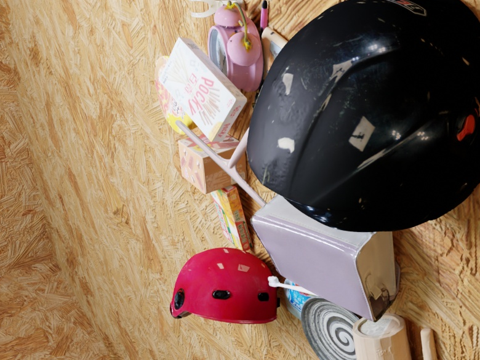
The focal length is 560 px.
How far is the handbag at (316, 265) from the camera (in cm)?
82.8
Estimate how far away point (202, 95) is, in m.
0.866
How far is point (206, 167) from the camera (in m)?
1.036
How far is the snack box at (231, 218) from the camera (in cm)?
113.4
